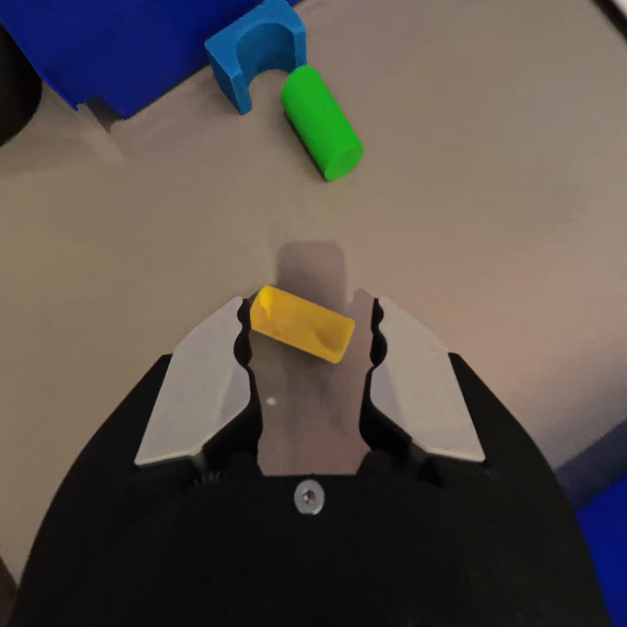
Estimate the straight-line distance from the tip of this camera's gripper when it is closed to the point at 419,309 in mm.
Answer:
87

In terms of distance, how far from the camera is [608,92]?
201mm

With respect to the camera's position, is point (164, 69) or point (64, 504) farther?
point (164, 69)

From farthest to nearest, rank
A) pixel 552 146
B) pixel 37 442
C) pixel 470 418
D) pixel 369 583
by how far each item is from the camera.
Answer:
pixel 552 146
pixel 37 442
pixel 470 418
pixel 369 583

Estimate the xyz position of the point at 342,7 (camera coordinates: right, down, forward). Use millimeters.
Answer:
(22, -236, 203)

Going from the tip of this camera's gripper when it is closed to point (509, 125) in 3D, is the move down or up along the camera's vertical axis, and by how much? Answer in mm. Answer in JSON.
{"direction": "up", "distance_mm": 135}

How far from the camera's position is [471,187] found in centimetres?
19.4

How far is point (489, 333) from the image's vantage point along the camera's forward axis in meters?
0.185

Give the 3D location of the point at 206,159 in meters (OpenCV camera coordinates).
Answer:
(-0.078, -0.113, 0.192)

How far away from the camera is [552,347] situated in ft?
0.607

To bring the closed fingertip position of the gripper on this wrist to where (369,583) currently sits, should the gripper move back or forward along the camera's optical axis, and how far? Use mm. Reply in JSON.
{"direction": "back", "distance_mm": 105}

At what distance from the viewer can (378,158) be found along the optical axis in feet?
0.638

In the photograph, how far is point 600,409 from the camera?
0.182m

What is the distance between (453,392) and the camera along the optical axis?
7.7 centimetres

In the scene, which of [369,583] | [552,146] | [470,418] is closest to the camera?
[369,583]

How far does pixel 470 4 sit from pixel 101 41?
0.863ft

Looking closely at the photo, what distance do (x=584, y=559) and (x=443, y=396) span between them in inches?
1.44

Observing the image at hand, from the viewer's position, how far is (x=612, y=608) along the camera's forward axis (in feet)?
0.411

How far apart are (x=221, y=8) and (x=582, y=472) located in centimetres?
39.0

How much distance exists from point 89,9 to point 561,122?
307 millimetres

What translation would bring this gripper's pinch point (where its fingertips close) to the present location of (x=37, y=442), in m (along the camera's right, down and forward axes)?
(-0.181, 0.092, 0.029)

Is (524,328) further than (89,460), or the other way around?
(524,328)

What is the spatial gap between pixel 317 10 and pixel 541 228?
0.236 meters

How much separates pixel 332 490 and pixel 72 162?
0.878ft

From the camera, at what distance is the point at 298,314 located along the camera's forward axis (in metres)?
0.157

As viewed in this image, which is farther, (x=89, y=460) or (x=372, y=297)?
(x=372, y=297)

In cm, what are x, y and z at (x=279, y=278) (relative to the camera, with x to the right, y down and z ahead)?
(-2.4, -2.5, 18.6)
